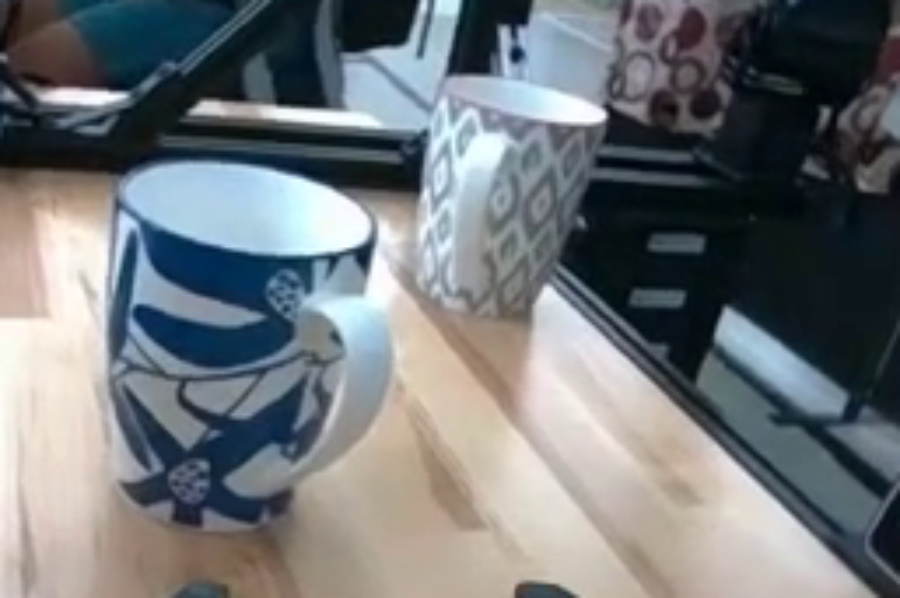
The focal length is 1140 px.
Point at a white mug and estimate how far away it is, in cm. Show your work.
Position in the image: (513, 138)
Edge pixels: (462, 308), (530, 84)
Span in the image = sqrt((530 - 462)^2 + (308 - 84)^2) = 234 px
True span: about 11.7 cm
Depth = focal length * true span / span in the image = 1140 * 11.7 / 234 = 57.0 cm
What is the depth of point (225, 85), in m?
0.69
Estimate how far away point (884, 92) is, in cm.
220.0
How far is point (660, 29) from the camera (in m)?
2.65
